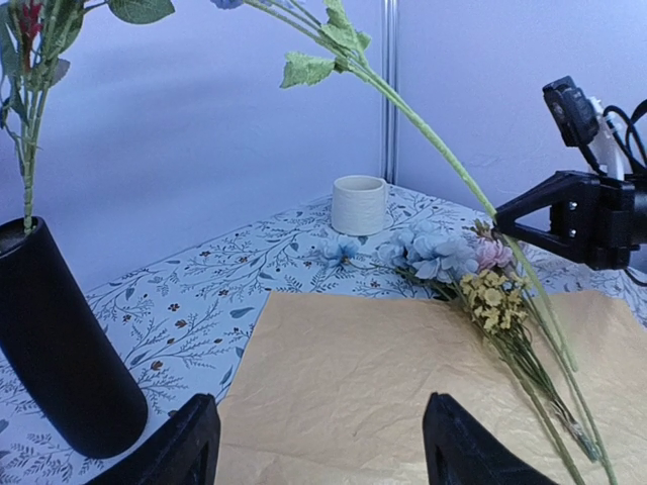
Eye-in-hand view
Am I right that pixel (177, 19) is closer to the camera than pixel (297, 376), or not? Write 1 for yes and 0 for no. 0
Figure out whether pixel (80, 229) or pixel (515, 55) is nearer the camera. Pixel (80, 229)
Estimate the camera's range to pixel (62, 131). About 0.375 m
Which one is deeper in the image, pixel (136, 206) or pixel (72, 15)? Pixel (136, 206)
